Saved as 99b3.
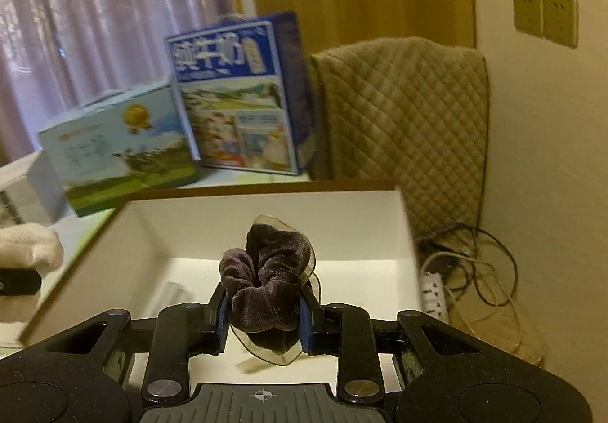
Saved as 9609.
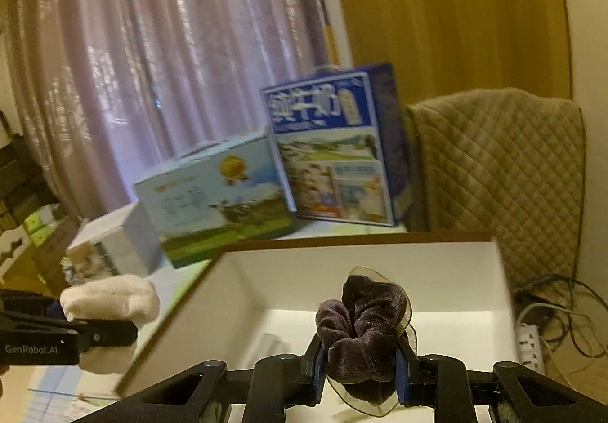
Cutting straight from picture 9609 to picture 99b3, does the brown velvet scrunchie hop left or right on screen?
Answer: left
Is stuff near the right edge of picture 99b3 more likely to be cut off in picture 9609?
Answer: yes
